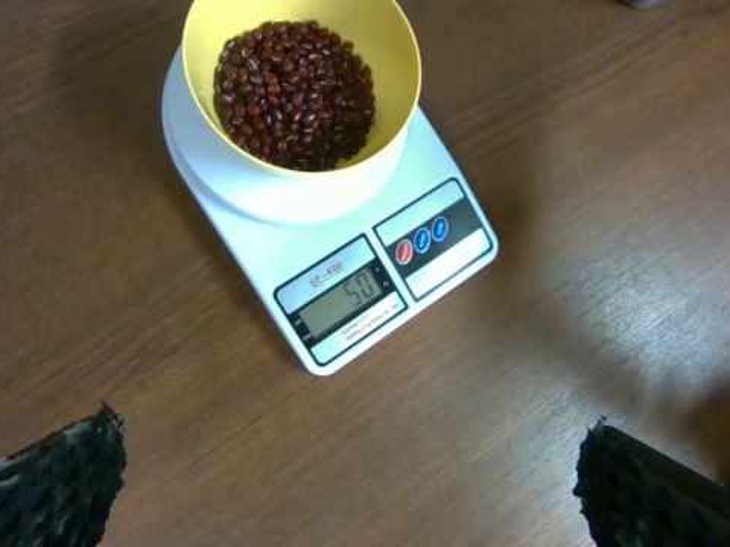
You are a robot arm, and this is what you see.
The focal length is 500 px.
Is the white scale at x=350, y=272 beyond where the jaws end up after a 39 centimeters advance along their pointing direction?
no
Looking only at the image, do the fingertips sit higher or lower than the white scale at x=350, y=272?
lower
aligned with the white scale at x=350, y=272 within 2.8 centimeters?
no
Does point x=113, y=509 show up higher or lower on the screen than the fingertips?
lower
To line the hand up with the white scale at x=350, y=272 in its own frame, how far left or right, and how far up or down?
0.6 centimeters to the left / 6.1 centimeters down
